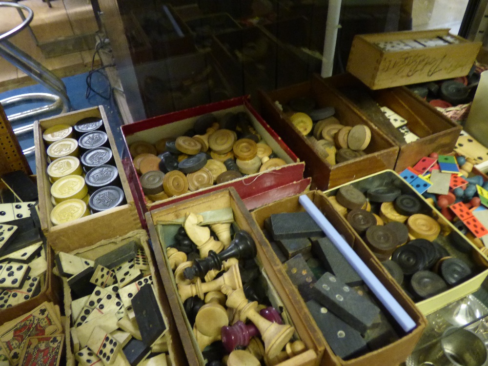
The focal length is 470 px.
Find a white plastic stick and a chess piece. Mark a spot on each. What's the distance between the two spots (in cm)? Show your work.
White plastic stick: at (359, 266), depth ≈ 40.9 cm
Chess piece: at (216, 259), depth ≈ 40.4 cm
Gap across the image ≈ 12.5 cm
Depth gap = 40.9 - 40.4 = 0.5 cm
Distance = √(gap across the image² + depth gap²) = √(12.5² + 0.5²) = 12.5 cm
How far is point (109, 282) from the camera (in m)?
0.448
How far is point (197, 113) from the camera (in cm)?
60.1
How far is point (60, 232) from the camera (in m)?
0.431
